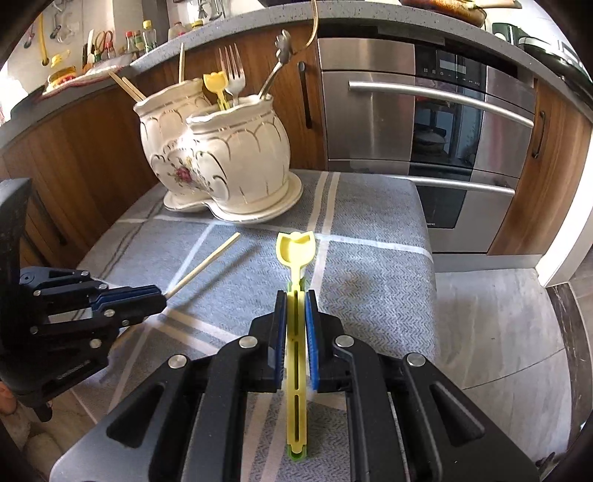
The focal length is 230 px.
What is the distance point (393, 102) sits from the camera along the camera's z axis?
15.07 inches

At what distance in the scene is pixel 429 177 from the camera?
45.4cm

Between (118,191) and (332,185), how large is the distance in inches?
19.83

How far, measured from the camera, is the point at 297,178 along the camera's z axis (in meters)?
0.238

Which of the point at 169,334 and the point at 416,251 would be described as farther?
the point at 416,251

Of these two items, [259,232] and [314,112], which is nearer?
[259,232]

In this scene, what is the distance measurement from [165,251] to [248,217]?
106 mm

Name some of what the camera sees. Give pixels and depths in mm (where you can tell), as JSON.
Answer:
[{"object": "yellow plastic utensil", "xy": [296, 255], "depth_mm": 146}, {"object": "grey cloth", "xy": [370, 281], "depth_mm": 163}, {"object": "counter", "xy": [222, 22]}, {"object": "steel oven", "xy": [426, 122], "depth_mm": 396}]

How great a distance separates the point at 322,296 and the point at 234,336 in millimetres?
69

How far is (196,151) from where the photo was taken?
169mm

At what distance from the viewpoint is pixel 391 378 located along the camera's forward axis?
0.064 meters

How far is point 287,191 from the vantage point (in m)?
0.222

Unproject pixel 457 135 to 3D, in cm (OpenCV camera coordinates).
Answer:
(38.6, -25.5, 39.2)

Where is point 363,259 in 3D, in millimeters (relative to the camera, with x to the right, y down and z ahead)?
(56, 13, 179)

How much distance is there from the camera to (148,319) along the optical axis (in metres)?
0.159

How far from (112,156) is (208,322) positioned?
20.21 inches

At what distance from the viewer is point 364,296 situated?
155 millimetres

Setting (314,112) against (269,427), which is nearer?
(269,427)
